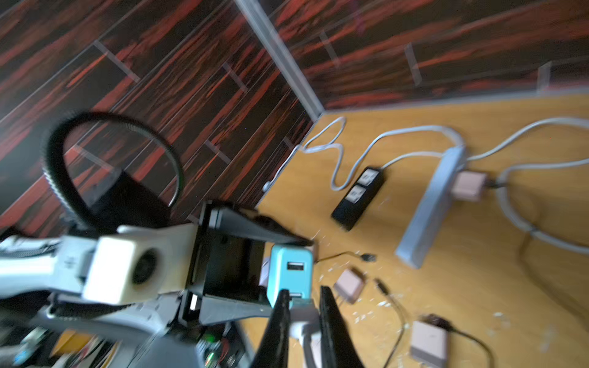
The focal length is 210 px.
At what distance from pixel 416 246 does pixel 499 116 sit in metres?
0.322

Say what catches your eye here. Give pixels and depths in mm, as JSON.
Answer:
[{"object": "short black power strip", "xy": [358, 197], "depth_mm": 481}, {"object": "charger block", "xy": [288, 271], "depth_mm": 150}, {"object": "white plug", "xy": [300, 322], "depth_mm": 75}]

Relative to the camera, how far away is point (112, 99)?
0.558 metres

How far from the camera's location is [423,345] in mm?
277

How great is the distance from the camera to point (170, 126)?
0.646 m

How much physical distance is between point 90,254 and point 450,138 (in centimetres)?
59.0

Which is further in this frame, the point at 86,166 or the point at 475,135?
the point at 86,166

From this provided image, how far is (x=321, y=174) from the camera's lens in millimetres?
659

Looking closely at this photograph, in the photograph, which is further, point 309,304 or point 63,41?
point 63,41

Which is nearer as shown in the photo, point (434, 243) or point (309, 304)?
point (309, 304)

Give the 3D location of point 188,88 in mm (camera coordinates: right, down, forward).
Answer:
(-350, -279, 654)

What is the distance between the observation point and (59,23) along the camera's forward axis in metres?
0.483

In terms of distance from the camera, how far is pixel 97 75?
1.749ft

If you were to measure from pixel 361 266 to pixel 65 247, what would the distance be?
41.5 cm

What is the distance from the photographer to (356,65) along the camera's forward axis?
638 millimetres

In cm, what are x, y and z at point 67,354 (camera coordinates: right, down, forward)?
(-82.7, 57.2, 73.6)

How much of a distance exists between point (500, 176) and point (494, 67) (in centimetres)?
23.3

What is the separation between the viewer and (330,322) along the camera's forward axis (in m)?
0.065
